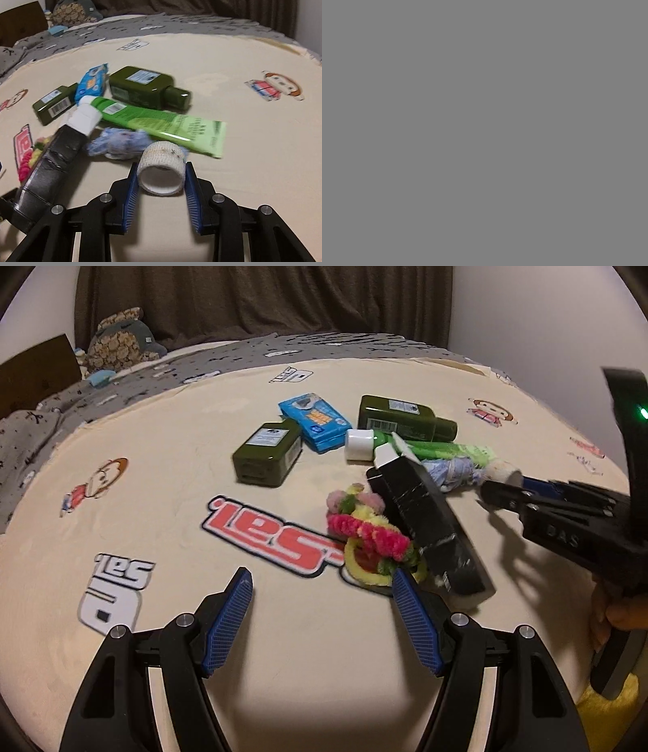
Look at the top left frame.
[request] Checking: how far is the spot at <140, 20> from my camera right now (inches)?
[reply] 28.6 inches
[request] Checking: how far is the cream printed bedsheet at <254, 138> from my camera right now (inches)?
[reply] 5.8 inches
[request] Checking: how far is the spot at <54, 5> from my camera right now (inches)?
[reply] 42.9 inches
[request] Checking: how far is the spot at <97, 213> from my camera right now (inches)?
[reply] 2.6 inches
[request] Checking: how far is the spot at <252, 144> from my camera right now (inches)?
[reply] 5.5 inches
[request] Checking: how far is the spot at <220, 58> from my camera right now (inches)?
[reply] 11.4 inches
